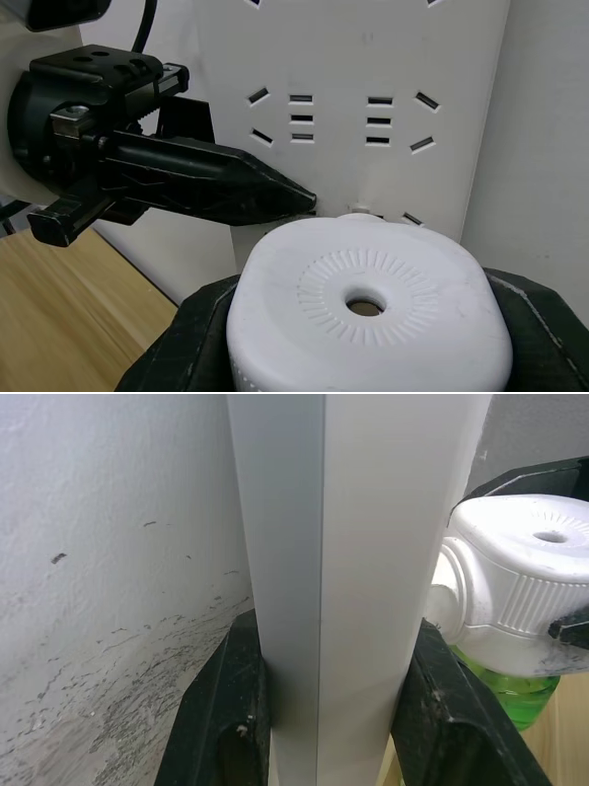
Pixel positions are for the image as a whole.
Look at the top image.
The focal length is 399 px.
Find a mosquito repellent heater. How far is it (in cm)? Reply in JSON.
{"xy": [367, 343], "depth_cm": 7.1}
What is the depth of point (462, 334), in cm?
7.3
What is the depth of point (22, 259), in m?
0.47
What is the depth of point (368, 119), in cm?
12.5
